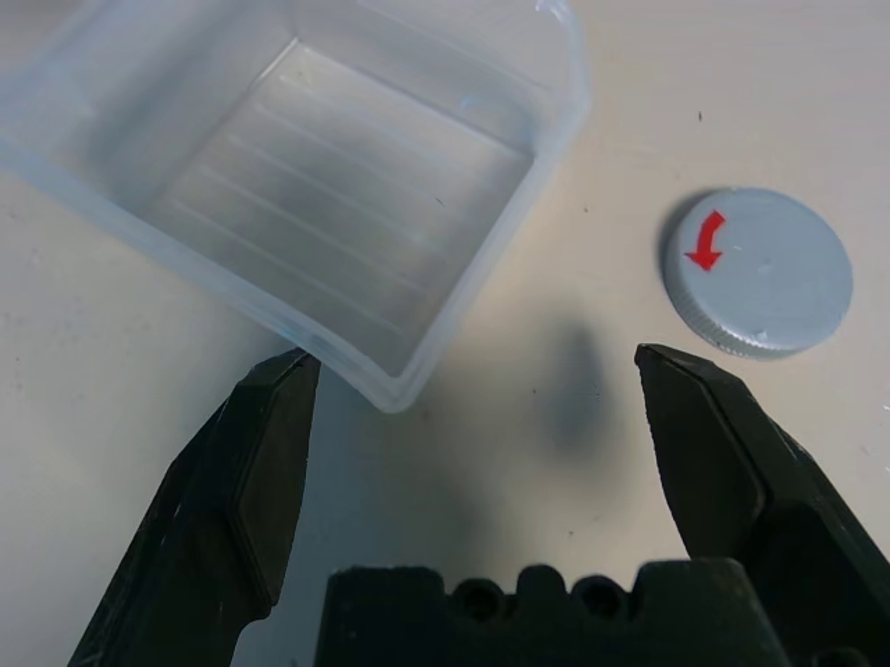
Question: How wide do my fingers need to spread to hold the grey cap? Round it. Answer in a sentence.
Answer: That'd be about 4 centimetres.

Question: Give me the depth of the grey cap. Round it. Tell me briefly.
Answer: 12 centimetres or so.

